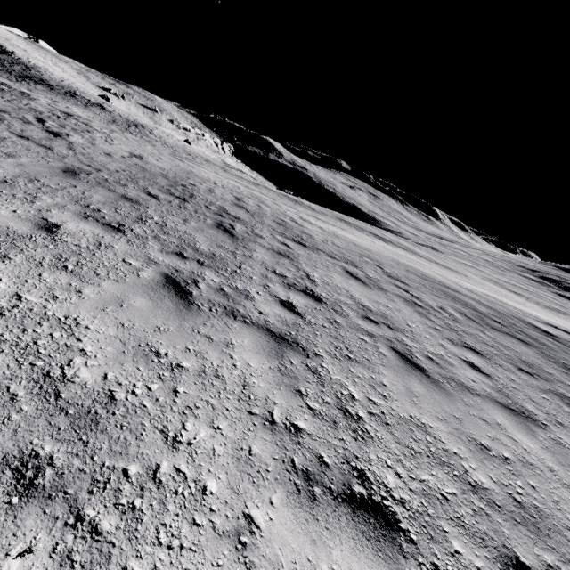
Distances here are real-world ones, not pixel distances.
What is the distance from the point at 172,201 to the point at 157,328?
6.30 metres

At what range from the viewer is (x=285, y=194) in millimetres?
57156

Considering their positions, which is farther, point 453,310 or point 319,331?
point 453,310

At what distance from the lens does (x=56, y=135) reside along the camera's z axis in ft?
33.7

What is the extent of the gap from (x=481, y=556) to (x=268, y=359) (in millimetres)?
2527

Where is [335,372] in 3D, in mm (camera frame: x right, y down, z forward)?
(681, 1188, 3859)

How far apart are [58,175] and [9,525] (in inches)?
306

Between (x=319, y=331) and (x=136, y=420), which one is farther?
(x=319, y=331)

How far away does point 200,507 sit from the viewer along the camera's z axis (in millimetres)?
1868

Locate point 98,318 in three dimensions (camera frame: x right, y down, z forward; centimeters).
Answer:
(-202, 36, 309)

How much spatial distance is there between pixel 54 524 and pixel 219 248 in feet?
18.0

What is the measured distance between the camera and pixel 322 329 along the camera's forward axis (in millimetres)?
4855

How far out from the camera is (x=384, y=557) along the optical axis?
2.01 meters

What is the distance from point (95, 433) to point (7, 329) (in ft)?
4.54

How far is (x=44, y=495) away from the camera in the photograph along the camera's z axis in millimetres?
1632

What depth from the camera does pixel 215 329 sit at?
3707 mm

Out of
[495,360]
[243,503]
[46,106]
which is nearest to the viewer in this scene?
[243,503]

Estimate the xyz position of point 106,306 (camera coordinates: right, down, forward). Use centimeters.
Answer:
(-207, 25, 331)

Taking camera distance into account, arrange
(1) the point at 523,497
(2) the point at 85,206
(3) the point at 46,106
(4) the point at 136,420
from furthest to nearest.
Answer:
(3) the point at 46,106
(2) the point at 85,206
(1) the point at 523,497
(4) the point at 136,420

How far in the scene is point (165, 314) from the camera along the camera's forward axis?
3.60 metres

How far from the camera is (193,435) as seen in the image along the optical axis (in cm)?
230

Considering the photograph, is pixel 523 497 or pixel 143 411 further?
pixel 523 497

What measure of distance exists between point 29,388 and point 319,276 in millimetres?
6061
